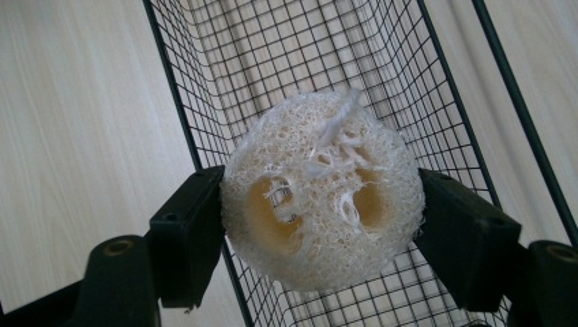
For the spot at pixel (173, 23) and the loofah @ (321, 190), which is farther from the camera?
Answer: The spot at pixel (173, 23).
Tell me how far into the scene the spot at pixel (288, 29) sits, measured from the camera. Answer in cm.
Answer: The depth is 25 cm.
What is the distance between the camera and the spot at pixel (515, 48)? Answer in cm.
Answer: Maybe 23 cm.
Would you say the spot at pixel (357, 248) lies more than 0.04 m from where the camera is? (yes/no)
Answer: yes
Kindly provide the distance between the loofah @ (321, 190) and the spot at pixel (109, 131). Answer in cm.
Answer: They're about 25 cm apart.
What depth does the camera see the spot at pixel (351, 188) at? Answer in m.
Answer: Somewhere near 0.08 m.
